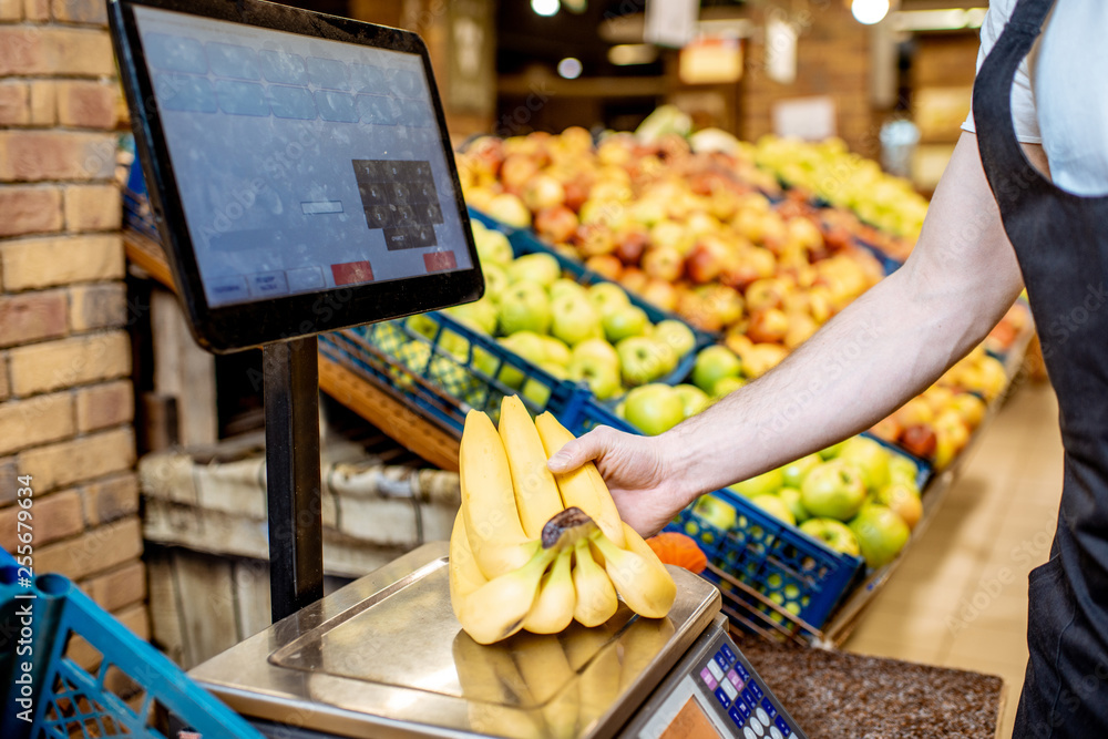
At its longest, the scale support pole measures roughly 236 millimetres.
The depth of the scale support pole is 1162 millimetres.
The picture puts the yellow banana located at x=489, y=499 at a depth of 1168 millimetres.
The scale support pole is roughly 46 millimetres across.
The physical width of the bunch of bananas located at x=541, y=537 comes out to 164 millimetres.
